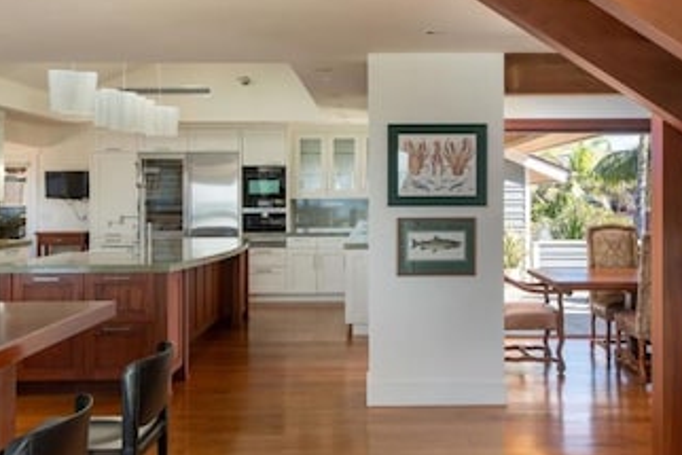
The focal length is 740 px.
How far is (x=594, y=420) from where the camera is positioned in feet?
14.3

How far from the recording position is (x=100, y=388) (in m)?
5.12

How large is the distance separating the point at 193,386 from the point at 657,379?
3.12 m

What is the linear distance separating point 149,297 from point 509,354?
113 inches

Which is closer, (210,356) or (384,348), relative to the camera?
(384,348)

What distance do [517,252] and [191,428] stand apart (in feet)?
17.8

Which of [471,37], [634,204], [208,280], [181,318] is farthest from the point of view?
[634,204]

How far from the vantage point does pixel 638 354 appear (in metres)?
5.27

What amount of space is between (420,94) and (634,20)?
2403 mm

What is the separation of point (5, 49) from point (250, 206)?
490 cm

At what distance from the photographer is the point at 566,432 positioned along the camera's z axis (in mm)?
4133

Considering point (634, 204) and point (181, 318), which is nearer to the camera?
point (181, 318)

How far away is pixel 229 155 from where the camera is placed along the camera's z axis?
9339 millimetres

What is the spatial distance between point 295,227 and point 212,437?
554cm

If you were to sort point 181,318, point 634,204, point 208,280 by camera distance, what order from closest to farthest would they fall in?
point 181,318, point 208,280, point 634,204

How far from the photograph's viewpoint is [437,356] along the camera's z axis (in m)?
4.75

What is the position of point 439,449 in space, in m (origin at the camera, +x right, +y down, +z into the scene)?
(0.52, 1.16, 3.89)

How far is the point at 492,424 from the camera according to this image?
4299mm

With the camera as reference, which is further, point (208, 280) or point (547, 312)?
point (208, 280)

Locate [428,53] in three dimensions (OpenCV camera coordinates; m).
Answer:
(0.57, -1.12, 4.68)

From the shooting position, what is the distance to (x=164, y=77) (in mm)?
9346

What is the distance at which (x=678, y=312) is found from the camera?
343cm

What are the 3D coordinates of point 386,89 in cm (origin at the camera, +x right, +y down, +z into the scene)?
(30, -89, 472)
